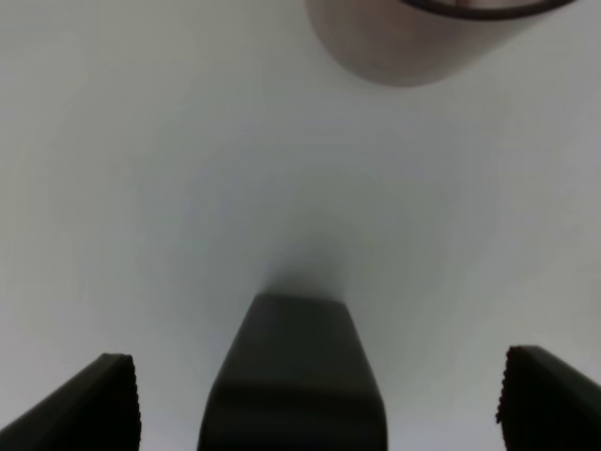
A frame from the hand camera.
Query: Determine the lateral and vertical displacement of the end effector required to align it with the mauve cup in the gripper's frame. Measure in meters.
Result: right: 0.025 metres, up: 0.058 metres
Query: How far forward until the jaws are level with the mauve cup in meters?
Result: 0.062 metres
